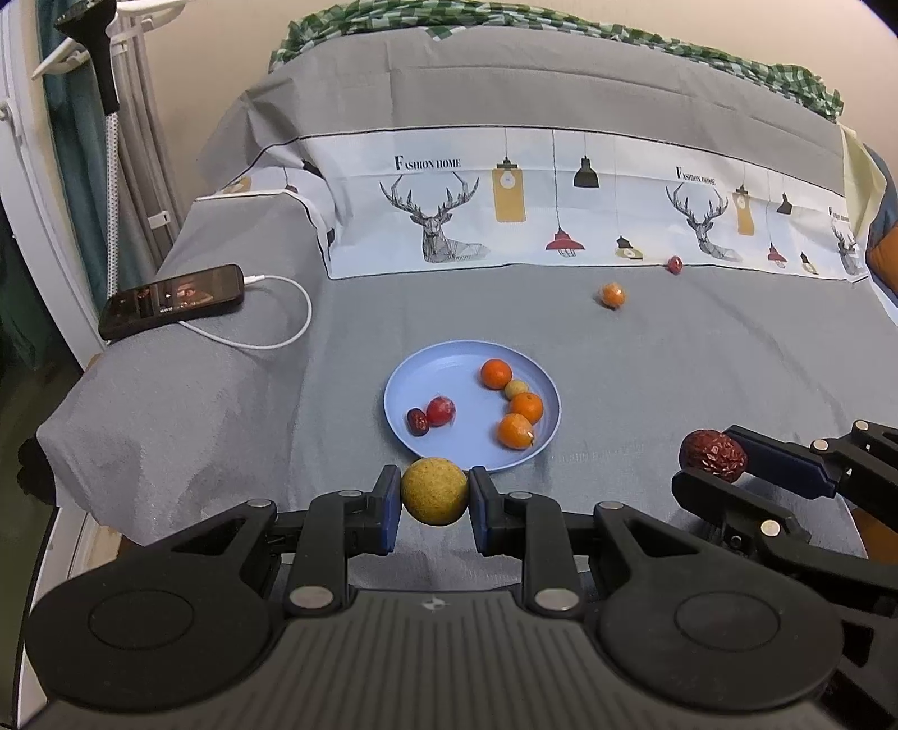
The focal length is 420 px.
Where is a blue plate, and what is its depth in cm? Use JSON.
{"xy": [447, 368], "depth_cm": 52.5}
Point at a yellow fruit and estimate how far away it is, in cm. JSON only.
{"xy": [435, 485], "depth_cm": 12.6}
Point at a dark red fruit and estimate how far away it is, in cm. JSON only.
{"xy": [712, 452], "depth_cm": 13.4}
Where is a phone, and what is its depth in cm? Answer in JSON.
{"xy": [207, 292], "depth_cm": 37.1}
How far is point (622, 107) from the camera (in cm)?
68.0
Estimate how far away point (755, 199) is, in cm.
75.3
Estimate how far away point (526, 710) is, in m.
0.04
